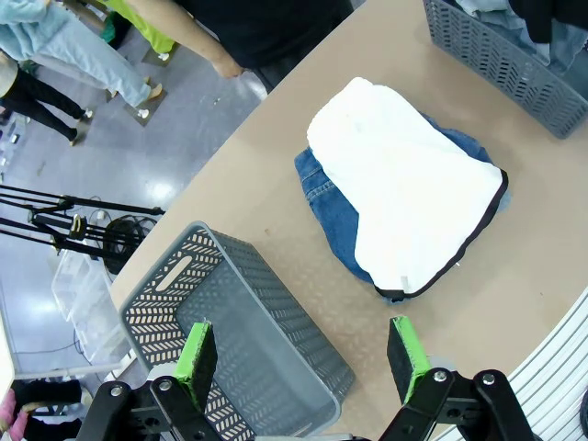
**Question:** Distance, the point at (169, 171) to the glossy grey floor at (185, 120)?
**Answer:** 0.321 m

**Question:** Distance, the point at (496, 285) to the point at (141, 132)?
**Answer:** 2.193 m

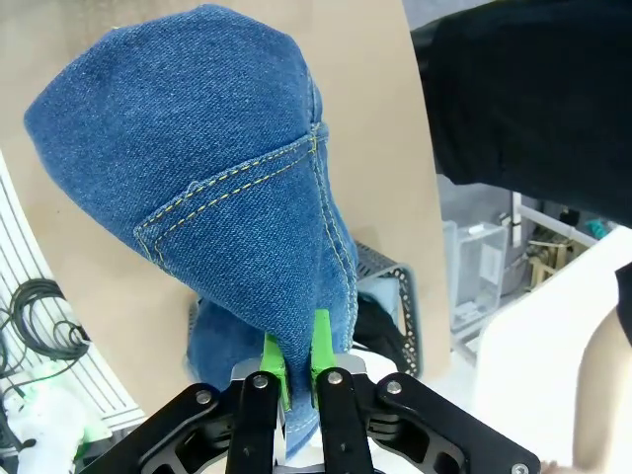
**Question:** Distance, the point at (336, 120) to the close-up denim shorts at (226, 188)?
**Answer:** 0.398 m

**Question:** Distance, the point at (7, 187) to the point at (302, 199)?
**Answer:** 0.619 m

